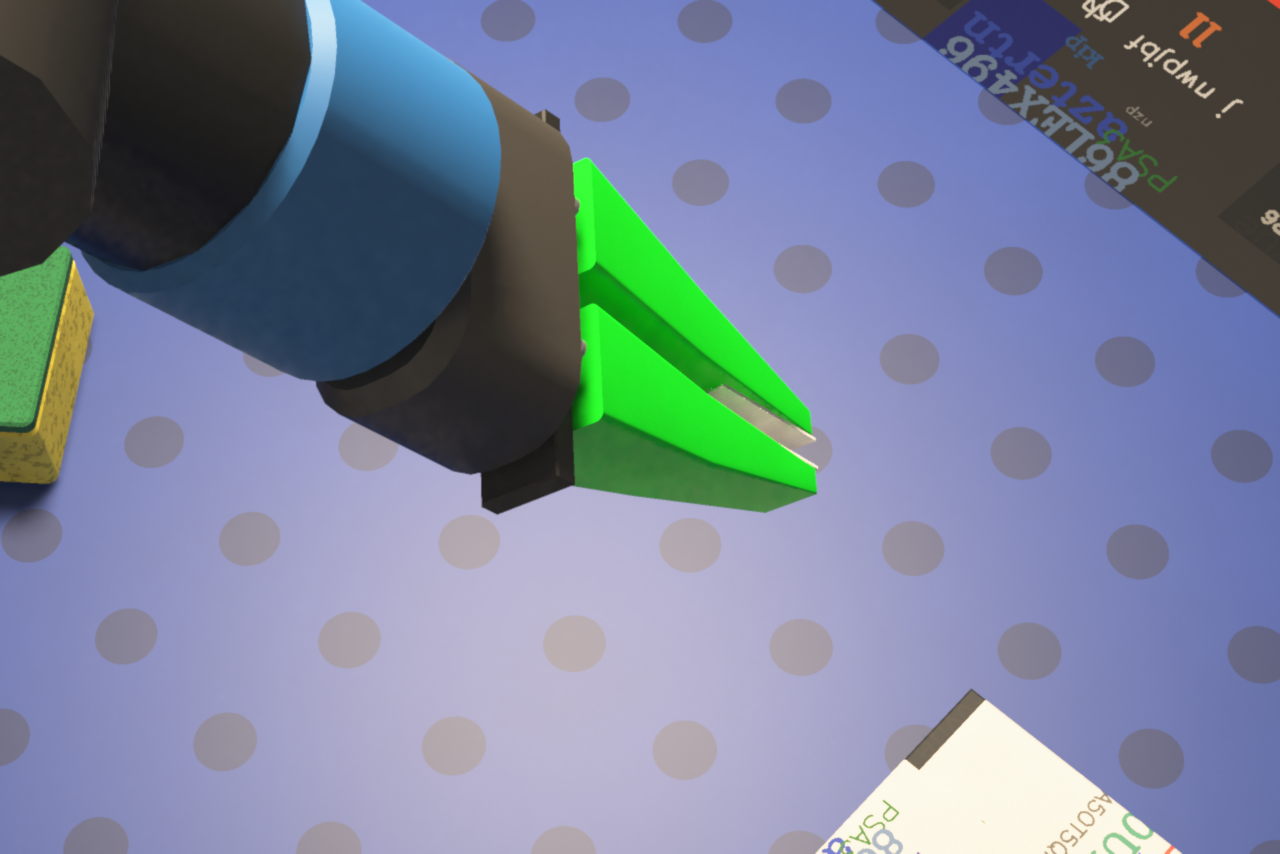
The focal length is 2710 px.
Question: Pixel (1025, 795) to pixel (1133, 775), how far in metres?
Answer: 0.058

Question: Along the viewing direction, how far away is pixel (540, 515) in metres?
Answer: 0.907

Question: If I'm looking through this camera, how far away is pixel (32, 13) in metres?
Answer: 0.414

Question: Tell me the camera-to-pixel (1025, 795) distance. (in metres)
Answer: 0.811

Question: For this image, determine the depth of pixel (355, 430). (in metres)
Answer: 0.927

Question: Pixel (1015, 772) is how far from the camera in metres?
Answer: 0.815

